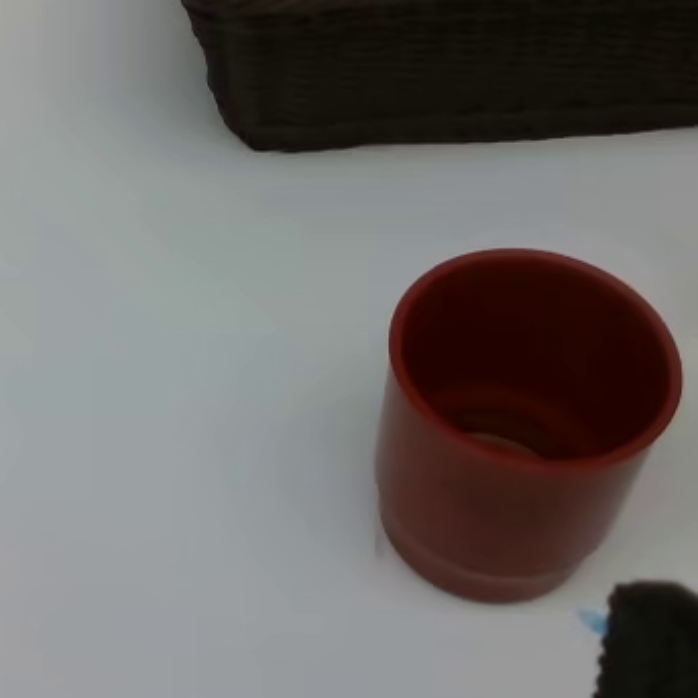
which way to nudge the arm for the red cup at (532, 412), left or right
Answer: right
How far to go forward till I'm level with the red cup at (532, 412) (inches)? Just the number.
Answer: 11.4
